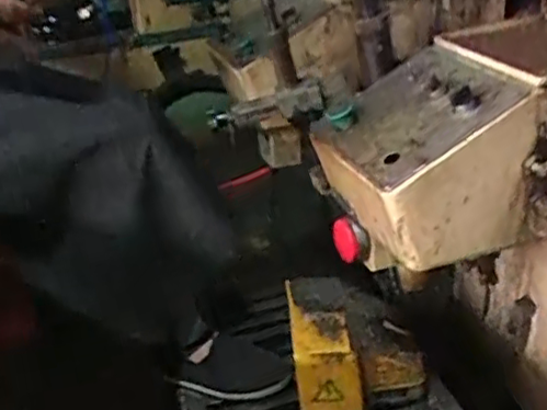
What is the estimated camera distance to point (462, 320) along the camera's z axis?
1399mm

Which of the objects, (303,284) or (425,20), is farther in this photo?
(425,20)

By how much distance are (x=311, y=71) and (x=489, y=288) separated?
544mm

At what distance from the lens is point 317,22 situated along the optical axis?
142.3cm

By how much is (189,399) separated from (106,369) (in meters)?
0.156

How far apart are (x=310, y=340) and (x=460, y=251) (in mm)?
365

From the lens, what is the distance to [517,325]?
1.298 metres

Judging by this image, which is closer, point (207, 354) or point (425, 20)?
point (207, 354)

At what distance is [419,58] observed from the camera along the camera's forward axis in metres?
0.980

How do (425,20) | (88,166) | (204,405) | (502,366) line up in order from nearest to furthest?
(88,166) < (204,405) < (502,366) < (425,20)

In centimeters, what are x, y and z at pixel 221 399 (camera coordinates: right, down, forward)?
(-9.1, 34.6, 126.1)

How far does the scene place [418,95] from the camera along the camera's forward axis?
0.932 metres

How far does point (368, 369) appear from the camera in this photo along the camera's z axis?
1.173 m

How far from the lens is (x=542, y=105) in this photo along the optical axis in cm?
84.7

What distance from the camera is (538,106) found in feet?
2.774

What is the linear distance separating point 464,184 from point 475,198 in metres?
0.030

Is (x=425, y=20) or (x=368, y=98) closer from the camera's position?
(x=368, y=98)

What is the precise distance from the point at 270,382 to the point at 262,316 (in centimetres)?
20.7

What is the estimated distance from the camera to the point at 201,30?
2.268m

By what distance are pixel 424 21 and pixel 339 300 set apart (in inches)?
26.69

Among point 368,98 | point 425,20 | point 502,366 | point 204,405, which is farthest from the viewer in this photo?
point 425,20

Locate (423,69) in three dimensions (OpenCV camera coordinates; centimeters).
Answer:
(20.8, -18.7, 97.1)

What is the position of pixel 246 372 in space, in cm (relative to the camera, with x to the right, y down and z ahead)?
(-5.0, 30.5, 129.1)
